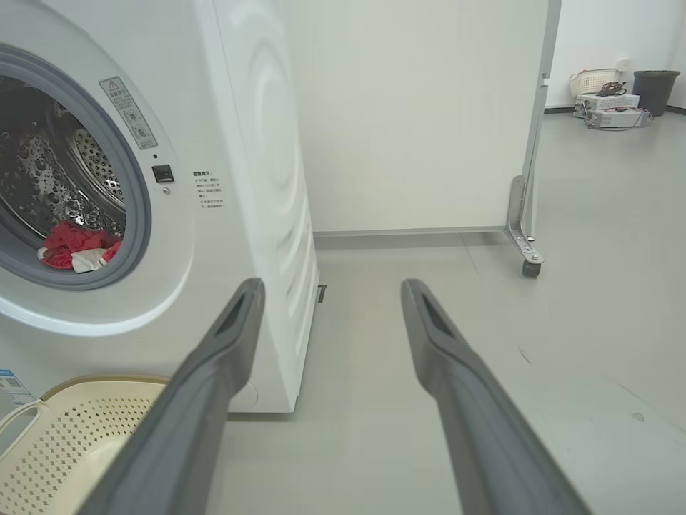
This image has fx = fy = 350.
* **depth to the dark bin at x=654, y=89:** 223 centimeters.
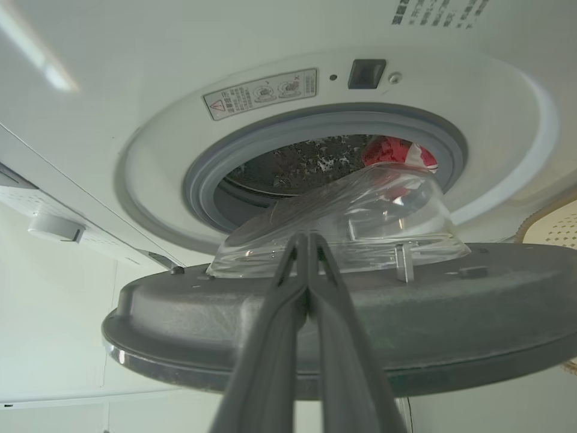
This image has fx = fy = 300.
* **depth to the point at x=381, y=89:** 19 centimeters.
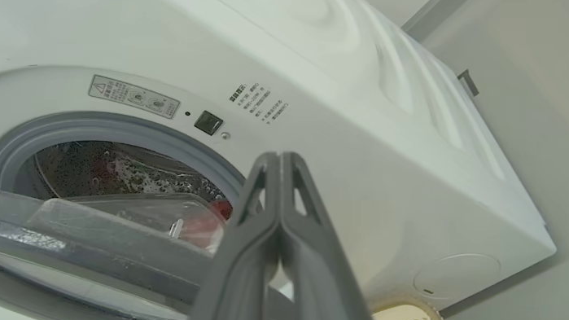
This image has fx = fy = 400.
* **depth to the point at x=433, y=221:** 43 centimeters.
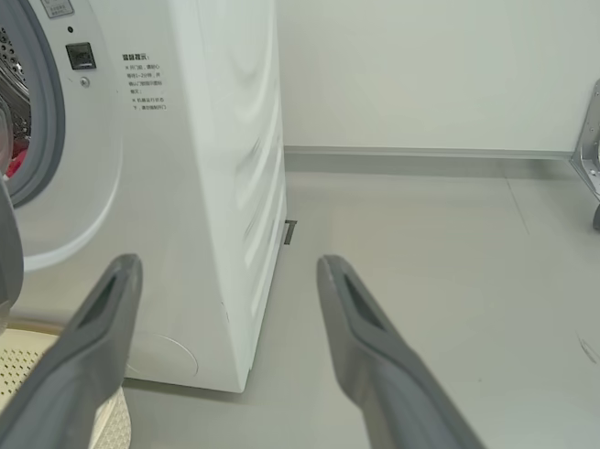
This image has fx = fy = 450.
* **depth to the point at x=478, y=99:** 93 centimeters.
